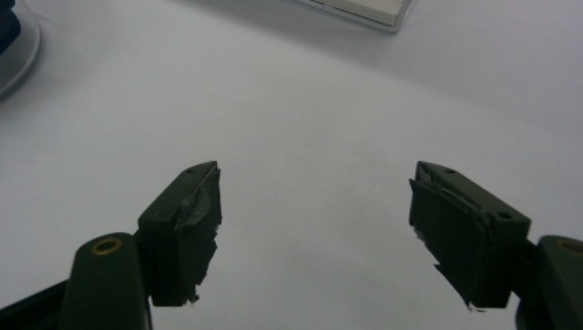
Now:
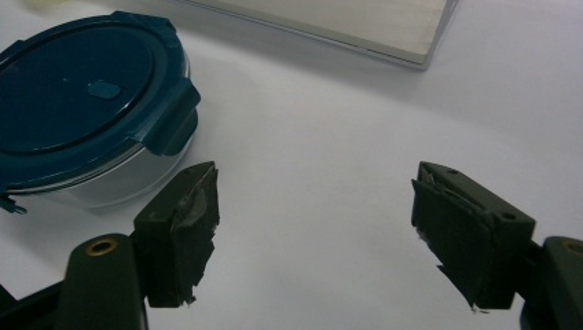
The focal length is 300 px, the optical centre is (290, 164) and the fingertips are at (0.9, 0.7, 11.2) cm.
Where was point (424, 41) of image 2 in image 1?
[395, 0]
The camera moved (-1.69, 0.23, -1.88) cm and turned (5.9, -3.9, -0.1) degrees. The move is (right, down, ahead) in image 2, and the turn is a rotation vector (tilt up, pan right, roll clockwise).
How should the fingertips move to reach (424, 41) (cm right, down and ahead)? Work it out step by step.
In image 1: (395, 0)
Lens distortion: small
With the camera's turn undone = (395, 0) rotated by (-5.9, 3.9, 0.1) degrees = (413, 35)
Parallax in x = 413 - 424 = -11 px
Pixels from centre = 413 - 290 = 123 px
Depth = (focal length * move right - pixels from centre * move ahead) / parallax = (300 * (-1.69) - 123 * (-1.88)) / (-11) = (-507 - (-231.24)) / (-11) = -275.76 / (-11) = 25.1 cm
Right of the camera = (x - centre x) * depth / focal length = (424 - 290) * 25.1 / 300 = 11.2 cm
Down from the camera = (y - centre y) * depth / focal length = (41 - 164) * 25.1 / 300 = -10.3 cm
From the fingertips = (right, down, depth) - fingertips = (11.2, -10.3, 25.1) - (0.9, 0.7, 11.2) = (10.3, -11.0, 13.9) cm
Between the fingers? no
